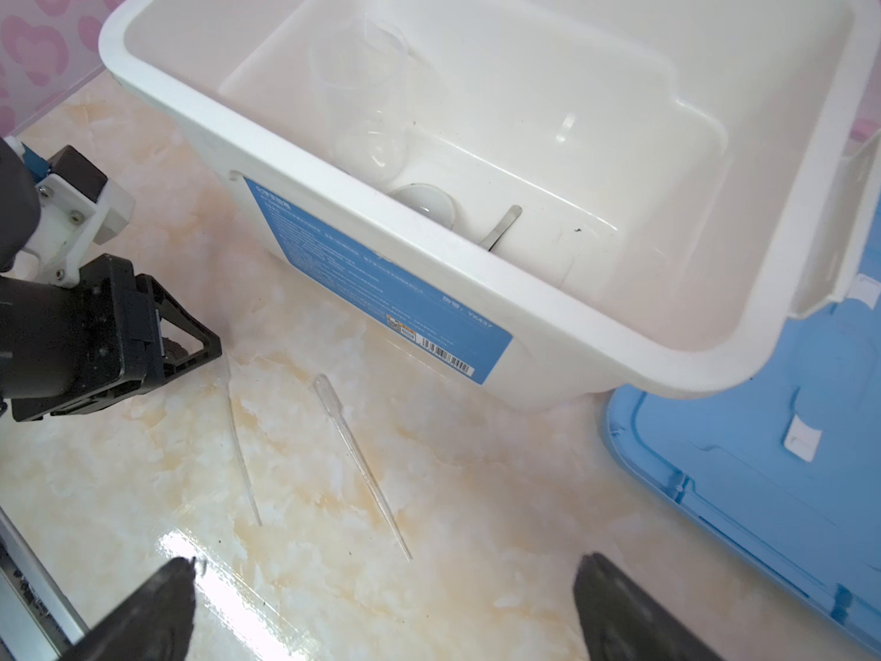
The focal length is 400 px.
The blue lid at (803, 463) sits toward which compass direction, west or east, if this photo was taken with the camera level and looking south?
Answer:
west
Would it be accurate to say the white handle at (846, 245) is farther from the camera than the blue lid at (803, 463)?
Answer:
no
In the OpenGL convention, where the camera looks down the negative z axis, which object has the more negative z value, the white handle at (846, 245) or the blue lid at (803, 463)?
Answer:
the blue lid
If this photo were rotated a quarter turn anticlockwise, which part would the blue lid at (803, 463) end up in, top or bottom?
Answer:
top
